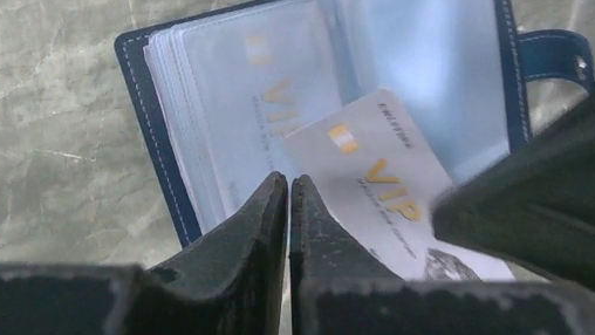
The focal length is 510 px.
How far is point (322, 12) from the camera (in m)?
0.198
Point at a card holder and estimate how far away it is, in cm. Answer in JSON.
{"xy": [240, 70], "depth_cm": 18.8}
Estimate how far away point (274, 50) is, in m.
0.192
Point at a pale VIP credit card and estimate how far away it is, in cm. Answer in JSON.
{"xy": [389, 190], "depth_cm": 18.5}
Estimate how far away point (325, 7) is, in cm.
19.8
